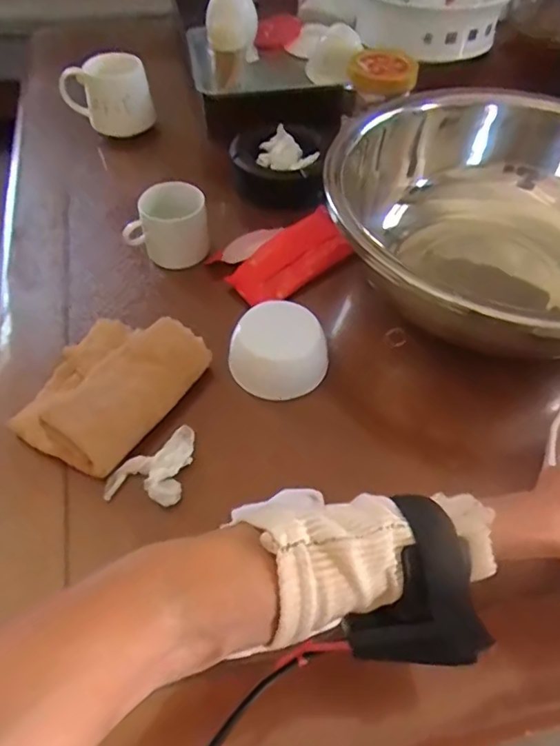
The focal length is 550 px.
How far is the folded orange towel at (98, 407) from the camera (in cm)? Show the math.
Opposite edges: (172, 318), (51, 456)
True span ≈ 16.0 cm
Span in the image = sqrt((172 - 51)^2 + (456 - 318)^2) = 184 px
Distance = focal length * true span / span in the image = 550 * 16.0 / 184 = 47.8 cm
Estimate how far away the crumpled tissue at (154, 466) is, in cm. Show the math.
Opposite edges: (103, 498), (195, 440)
True span ≈ 9.0 cm
Span in the image = sqrt((195 - 103)^2 + (498 - 440)^2) = 109 px
Distance = focal length * true span / span in the image = 550 * 9.0 / 109 = 45.4 cm
